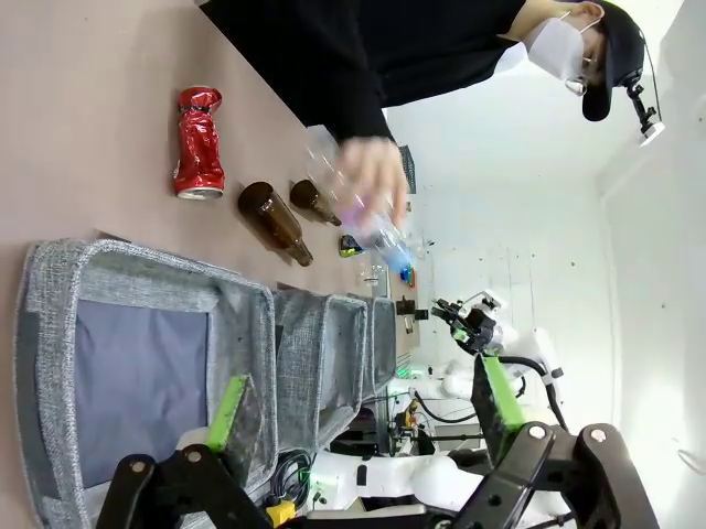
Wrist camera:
What depth does the camera see the spot at pixel (179, 155) at, in m? Leave out the unit.
0.40

Work out how far the spot at pixel (57, 239) is from the camera's viewpoint. [m] Leave out the unit.
0.25

How far apart, point to point, are the spot at pixel (626, 226) and the spot at pixel (179, 155), in m? Leave out the unit.
3.31

How far does the spot at pixel (626, 226) lie from the point of view of this shot, in m? Leave out the unit.
2.68

I'd like the distance from the camera to the spot at pixel (178, 377). [m] Leave out the unit.
0.38

depth check: the spot at pixel (67, 323) vs the spot at pixel (538, 235), which is farther
spot at pixel (538, 235)

i need the depth for the spot at pixel (531, 189)
[m] Leave out the unit.
3.49

